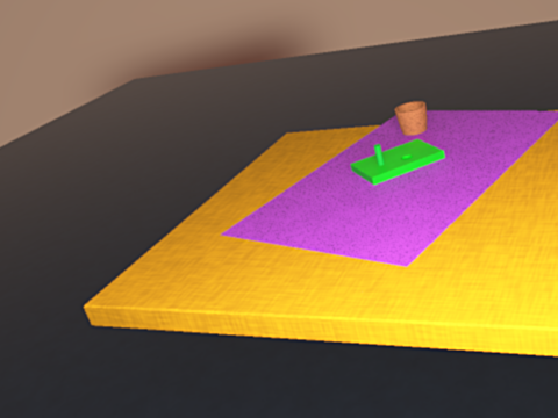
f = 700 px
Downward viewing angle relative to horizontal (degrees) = 23
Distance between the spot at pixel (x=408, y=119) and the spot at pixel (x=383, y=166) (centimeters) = 13.7
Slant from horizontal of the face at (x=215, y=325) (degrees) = 90
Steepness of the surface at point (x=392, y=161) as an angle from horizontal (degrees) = 0
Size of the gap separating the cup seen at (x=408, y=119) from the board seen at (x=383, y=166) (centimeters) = 4.7
